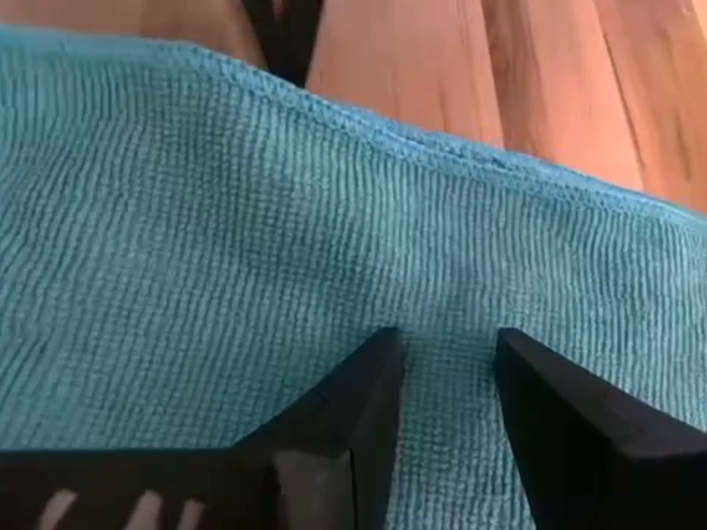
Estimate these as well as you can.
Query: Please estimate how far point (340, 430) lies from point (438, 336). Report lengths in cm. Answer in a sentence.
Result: The Euclidean distance from point (340, 430) to point (438, 336) measures 5.4 cm.
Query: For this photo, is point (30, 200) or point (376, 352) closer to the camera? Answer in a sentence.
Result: Looking at point (30, 200) and point (376, 352), the camera sits closer to point (376, 352).
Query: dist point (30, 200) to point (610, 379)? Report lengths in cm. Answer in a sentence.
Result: The estimated distance from point (610, 379) to point (30, 200) is 14.2 cm.
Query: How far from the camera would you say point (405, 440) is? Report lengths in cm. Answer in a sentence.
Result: The camera depth at point (405, 440) is 10.3 cm.
